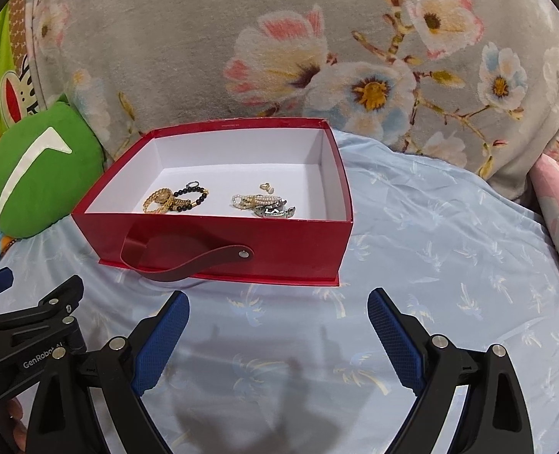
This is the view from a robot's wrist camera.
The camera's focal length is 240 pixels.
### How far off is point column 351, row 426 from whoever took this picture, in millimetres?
132 millimetres

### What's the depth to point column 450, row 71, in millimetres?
283 millimetres

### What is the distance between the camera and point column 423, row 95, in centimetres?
34.0 centimetres

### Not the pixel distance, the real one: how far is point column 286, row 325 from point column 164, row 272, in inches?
4.9 inches

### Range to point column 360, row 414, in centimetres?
14.0 centimetres

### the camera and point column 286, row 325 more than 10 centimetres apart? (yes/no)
yes

